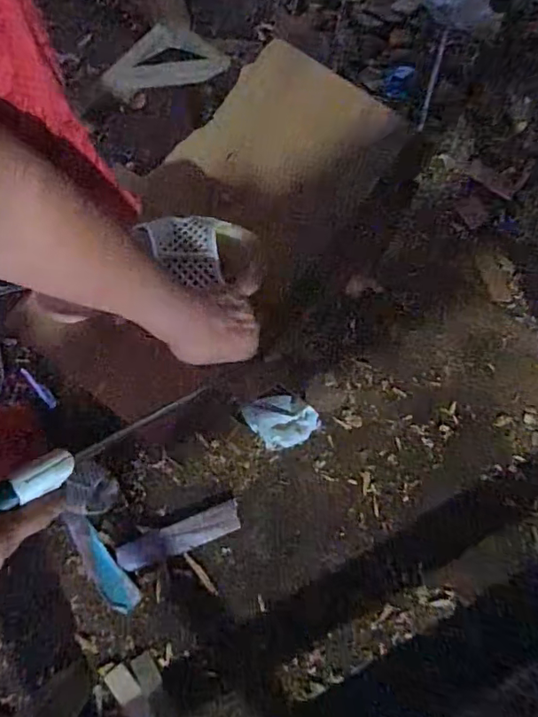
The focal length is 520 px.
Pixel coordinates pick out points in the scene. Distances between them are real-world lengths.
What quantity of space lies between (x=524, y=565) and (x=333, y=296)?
1.934 ft

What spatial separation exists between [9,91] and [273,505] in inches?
33.33

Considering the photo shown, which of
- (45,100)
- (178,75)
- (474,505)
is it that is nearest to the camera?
(45,100)

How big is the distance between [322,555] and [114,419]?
46.7 centimetres

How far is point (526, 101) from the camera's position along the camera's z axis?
1.209 metres

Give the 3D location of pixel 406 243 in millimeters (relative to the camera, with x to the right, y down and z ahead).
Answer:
(290, -244, 1097)

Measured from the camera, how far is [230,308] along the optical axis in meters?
0.473

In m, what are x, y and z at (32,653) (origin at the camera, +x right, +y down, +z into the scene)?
(-0.431, 0.535, 0.943)

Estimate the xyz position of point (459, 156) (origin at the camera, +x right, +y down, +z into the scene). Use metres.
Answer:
(0.437, -0.465, 1.187)

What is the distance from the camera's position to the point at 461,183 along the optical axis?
3.835 feet

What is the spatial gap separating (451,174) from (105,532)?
1.054 metres

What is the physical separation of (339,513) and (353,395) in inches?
8.70

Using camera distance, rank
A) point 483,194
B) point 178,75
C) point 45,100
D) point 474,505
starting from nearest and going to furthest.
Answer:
point 45,100 → point 178,75 → point 474,505 → point 483,194

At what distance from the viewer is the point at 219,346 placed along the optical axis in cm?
46.6

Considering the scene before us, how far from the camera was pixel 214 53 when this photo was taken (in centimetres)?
67.1

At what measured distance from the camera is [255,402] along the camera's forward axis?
101.1 centimetres

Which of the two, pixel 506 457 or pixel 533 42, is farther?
pixel 533 42

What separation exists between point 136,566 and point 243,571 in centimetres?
19.7

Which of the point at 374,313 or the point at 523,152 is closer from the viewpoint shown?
the point at 374,313

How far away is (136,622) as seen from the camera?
942 millimetres

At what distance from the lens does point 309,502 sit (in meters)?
0.983

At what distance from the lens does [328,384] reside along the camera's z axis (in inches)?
40.15

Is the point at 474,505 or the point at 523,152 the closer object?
the point at 474,505
